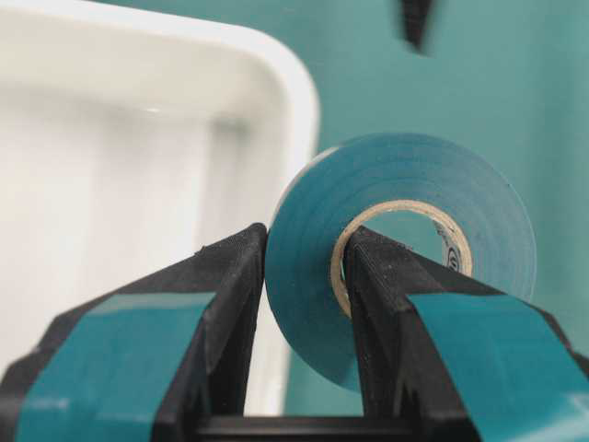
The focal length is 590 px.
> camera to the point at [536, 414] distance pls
Approximately 6.4 cm
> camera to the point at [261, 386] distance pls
Approximately 18.5 cm
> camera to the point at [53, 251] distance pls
Approximately 23.2 cm
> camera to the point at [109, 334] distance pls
Approximately 7.9 cm
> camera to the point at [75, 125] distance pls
Approximately 23.8 cm
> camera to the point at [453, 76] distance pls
Approximately 25.3 cm
